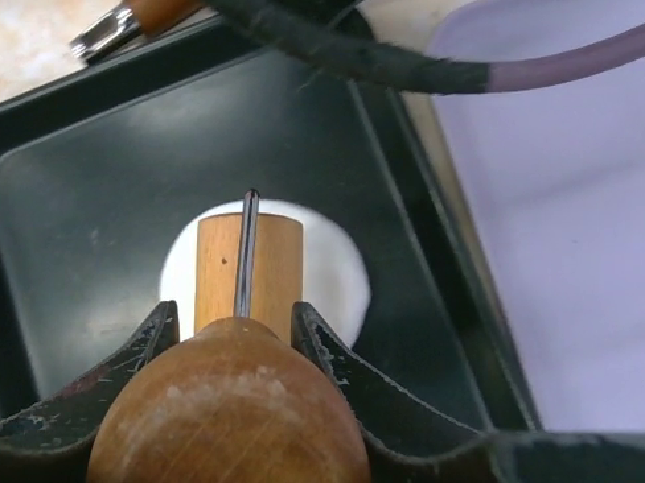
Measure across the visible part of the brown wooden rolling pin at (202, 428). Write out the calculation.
True size: about 3.0 cm
Edge pixels: (99, 428), (358, 428)
Apparent size = 358 - 99 = 259 px
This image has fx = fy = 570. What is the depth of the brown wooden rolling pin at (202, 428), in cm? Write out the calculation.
Distance from the camera = focal length * true size / apparent size = 570 * 3.0 / 259 = 6.6 cm
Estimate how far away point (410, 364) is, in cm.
28.0
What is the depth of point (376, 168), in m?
0.29
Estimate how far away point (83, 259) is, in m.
0.31
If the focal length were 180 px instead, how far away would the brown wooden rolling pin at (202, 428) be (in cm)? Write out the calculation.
Distance from the camera = focal length * true size / apparent size = 180 * 3.0 / 259 = 2.1 cm
